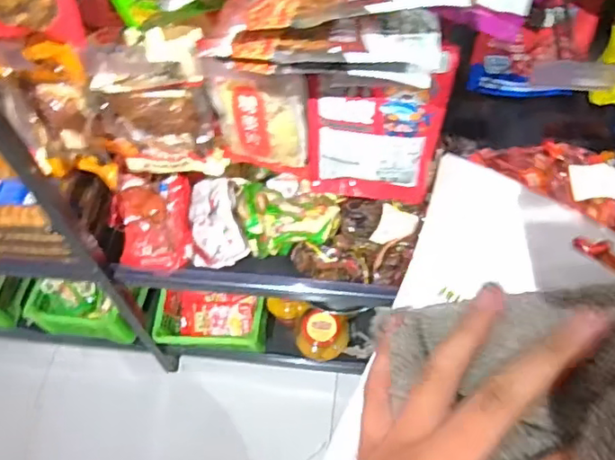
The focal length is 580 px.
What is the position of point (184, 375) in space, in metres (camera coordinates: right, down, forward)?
(-0.343, 0.406, 1.628)

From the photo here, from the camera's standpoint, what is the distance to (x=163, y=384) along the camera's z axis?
5.334 ft

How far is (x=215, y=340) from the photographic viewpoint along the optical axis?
1.451 meters

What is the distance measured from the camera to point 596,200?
107.4cm

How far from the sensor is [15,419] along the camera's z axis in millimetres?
2145

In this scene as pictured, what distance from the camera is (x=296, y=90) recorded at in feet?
2.712

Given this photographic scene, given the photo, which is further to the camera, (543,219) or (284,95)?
(284,95)

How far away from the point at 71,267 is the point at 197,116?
1.547ft

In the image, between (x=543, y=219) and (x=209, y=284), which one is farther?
(x=209, y=284)

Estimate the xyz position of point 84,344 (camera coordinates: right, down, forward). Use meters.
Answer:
(-0.599, 0.308, 1.567)

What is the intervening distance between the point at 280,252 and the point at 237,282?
133 millimetres

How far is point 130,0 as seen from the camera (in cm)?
70.0

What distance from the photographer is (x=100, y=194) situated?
3.934 feet

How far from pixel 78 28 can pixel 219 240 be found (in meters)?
0.517

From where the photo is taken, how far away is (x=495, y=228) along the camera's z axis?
0.274 meters

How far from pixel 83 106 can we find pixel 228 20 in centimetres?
34.0

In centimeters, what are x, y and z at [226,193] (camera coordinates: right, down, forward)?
(-16.3, -7.3, 117.0)

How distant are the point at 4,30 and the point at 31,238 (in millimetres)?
501

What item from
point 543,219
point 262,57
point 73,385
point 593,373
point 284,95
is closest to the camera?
point 593,373

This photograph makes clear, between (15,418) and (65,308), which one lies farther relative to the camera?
(15,418)

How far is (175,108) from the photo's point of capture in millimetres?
875

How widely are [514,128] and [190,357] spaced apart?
103.0cm

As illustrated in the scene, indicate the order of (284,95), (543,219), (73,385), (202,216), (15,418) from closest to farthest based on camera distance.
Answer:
(543,219) < (284,95) < (202,216) < (73,385) < (15,418)
